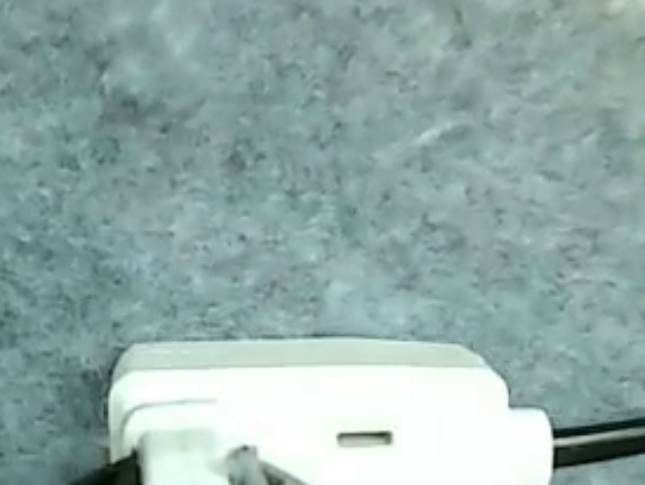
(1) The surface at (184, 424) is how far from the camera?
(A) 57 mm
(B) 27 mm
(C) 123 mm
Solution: (C)
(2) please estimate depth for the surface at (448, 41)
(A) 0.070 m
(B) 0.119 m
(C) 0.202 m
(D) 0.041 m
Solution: (B)
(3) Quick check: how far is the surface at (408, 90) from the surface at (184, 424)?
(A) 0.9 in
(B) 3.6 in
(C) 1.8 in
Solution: (C)
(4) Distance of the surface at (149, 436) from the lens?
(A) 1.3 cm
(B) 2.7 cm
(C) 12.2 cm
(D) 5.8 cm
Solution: (C)
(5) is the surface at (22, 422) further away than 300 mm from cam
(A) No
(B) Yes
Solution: (A)
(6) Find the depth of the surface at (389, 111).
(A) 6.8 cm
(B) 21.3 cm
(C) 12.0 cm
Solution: (C)
